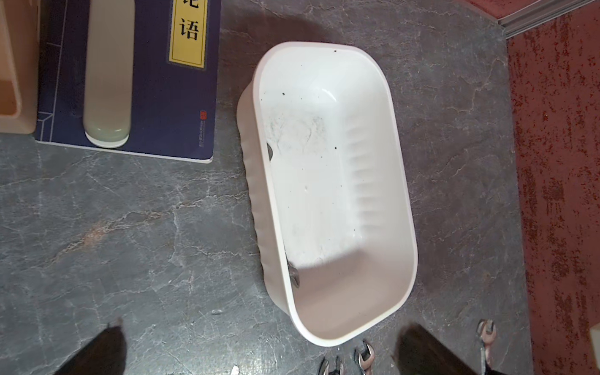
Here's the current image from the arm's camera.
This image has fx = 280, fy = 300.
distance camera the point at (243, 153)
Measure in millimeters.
268 millimetres

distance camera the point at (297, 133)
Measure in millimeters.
318 millimetres

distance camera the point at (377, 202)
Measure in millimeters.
340 millimetres

